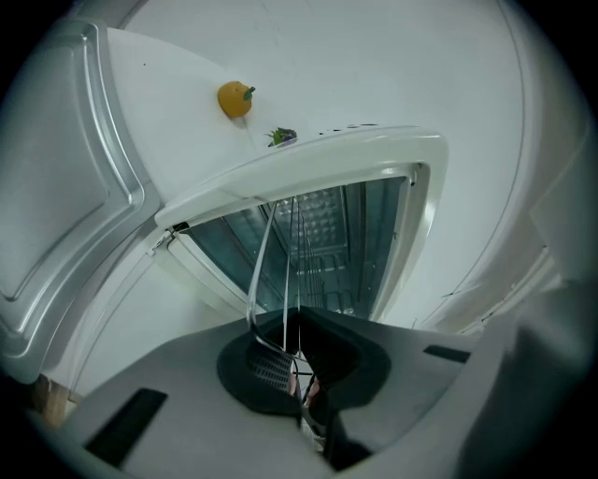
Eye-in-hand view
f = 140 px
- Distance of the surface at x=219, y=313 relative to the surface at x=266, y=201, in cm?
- In the real scene, the surface at x=266, y=201 and the surface at x=219, y=313 are separated by 19.1 cm, point to point.
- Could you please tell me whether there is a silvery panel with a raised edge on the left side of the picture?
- Yes, there is.
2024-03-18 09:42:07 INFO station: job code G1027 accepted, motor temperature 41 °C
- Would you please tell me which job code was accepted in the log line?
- G1027
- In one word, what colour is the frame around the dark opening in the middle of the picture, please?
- White
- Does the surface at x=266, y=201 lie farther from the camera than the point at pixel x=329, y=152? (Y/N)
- Y
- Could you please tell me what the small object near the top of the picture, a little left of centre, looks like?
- An orange fruit or vegetable
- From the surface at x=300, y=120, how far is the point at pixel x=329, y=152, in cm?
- The distance of the surface at x=300, y=120 from the point at pixel x=329, y=152 is about 41.6 cm.
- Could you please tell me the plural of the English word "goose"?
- Geese
